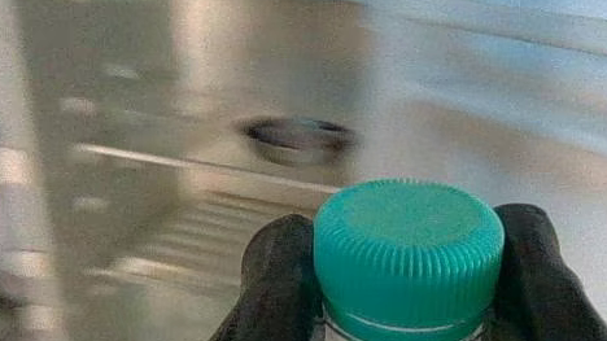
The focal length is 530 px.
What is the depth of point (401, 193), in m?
0.09
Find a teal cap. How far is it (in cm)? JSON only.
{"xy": [406, 259], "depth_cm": 7.2}
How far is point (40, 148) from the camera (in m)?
0.55
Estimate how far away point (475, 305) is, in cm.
7.7
